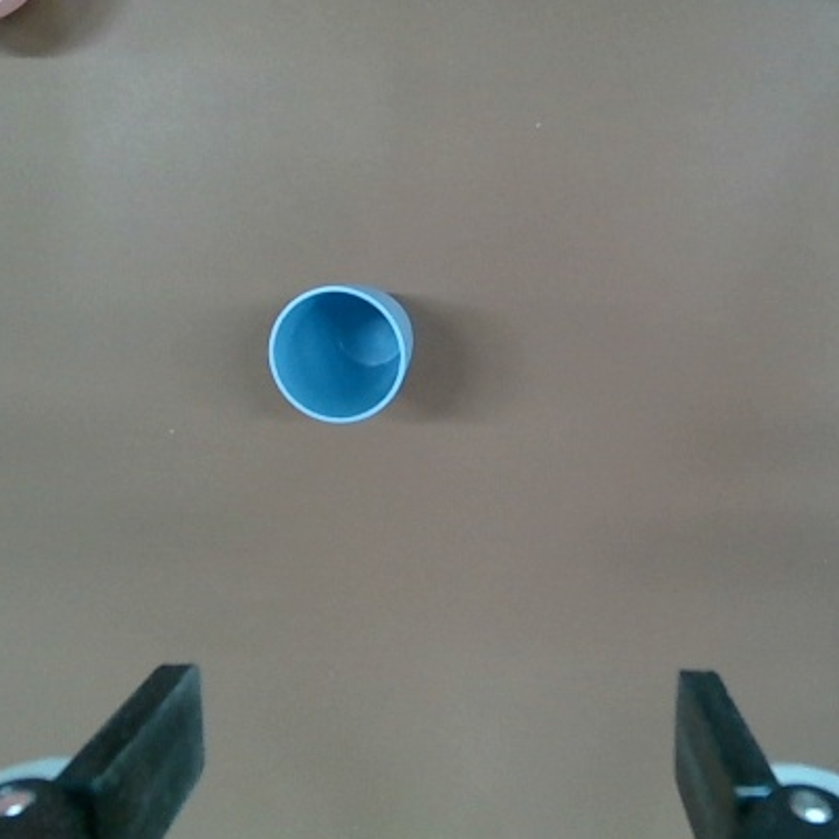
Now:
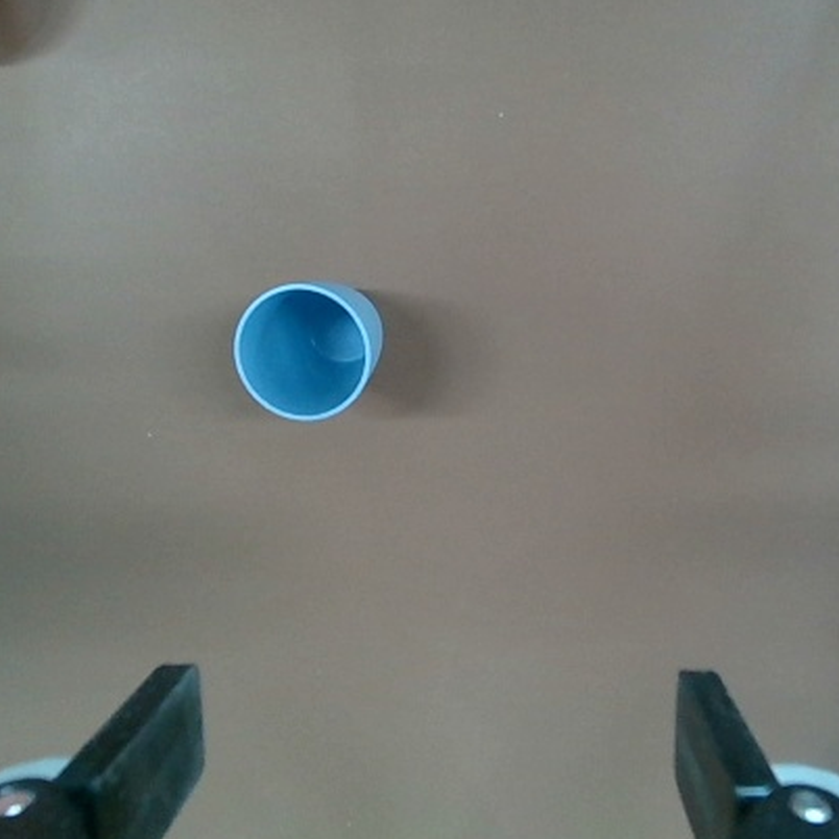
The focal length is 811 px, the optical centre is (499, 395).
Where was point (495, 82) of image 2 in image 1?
[535, 93]
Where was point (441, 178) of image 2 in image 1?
[476, 186]
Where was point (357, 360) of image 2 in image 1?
[386, 363]
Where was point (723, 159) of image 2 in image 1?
[757, 178]
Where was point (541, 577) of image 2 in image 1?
[559, 586]
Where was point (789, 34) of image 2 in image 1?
[828, 57]
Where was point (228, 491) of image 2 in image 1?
[249, 490]
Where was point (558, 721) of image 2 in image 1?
[569, 731]
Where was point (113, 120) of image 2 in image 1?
[151, 115]
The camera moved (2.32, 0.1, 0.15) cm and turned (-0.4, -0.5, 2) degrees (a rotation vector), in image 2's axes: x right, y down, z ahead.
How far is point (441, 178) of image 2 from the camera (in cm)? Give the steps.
In image 1: (476, 186)
Lens distortion: small
Corrected for the turn = (476, 186) rotated by (0.4, 0.5, -2) degrees = (476, 181)
Shift in x = 476 − 441 = 35 px
Pixels from centre = 476 − 499 = -23 px
Depth = (focal length × move right − pixels from centre × move ahead) ÷ shift = (811 × 2.32 − (-23) × 0.15) ÷ 35 = (1881.52 − (-3.45)) ÷ 35 = 1884.97 ÷ 35 = 53.9 cm
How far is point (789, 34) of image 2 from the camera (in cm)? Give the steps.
In image 1: (828, 57)
Lens distortion: small
Corrected for the turn = (828, 57) rotated by (0.4, 0.5, -2) degrees = (825, 38)
Shift in x = 825 − 789 = 36 px
Pixels from centre = 825 − 499 = 326 px
Depth = (focal length × move right − pixels from centre × move ahead) ÷ shift = (811 × 2.32 − 326 × 0.15) ÷ 36 = (1881.52 − 48.9) ÷ 36 = 1832.62 ÷ 36 = 50.9 cm
